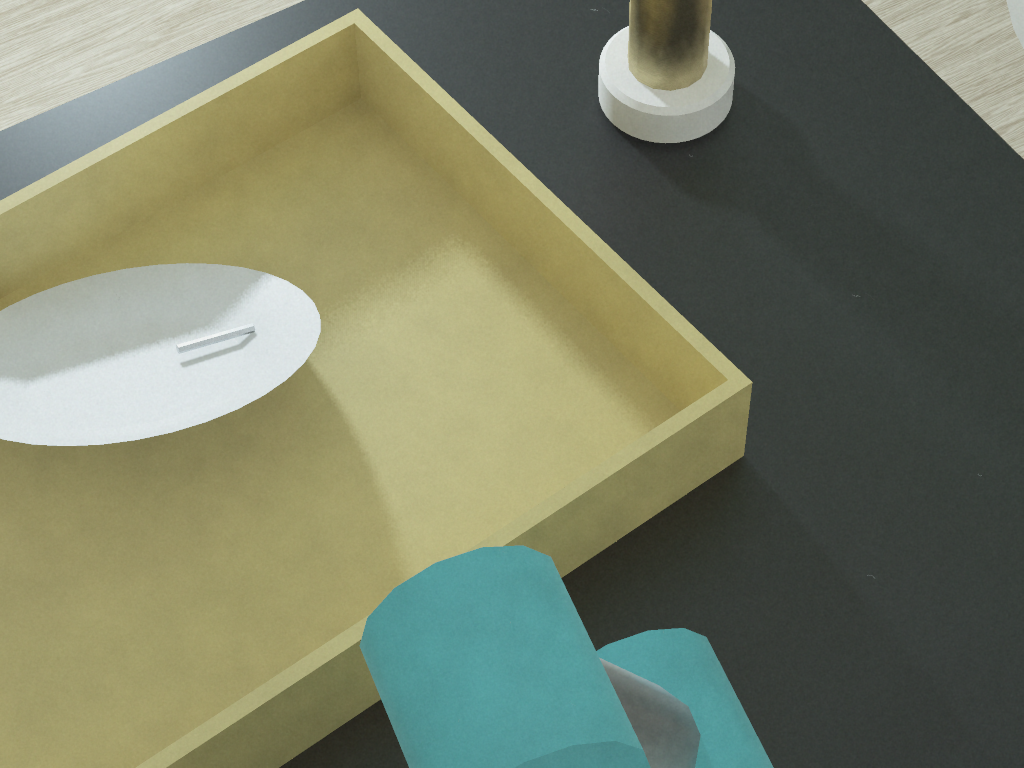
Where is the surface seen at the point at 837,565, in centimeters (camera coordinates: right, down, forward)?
(19.3, 10.8, 139.6)

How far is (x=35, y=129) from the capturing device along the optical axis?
5.302ft

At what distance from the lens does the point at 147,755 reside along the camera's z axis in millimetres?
1322

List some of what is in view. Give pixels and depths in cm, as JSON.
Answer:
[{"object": "plate", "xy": [129, 358], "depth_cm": 146.0}]

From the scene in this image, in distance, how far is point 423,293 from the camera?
1.521 metres

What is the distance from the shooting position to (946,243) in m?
1.545

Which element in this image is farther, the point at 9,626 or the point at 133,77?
the point at 133,77

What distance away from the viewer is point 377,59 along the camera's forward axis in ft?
5.143

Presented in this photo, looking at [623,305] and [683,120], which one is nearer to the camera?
[623,305]

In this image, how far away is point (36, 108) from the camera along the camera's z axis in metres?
2.597

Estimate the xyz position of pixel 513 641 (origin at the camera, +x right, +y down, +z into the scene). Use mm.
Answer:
(1, 112, 1018)

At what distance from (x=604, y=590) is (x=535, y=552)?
12.93 inches

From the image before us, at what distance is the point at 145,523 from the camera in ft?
4.646

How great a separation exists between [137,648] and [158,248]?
304 mm

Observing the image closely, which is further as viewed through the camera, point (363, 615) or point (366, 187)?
point (366, 187)

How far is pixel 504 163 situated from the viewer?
4.892 feet

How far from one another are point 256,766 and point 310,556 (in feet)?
0.488

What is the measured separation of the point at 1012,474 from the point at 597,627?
27.7 centimetres
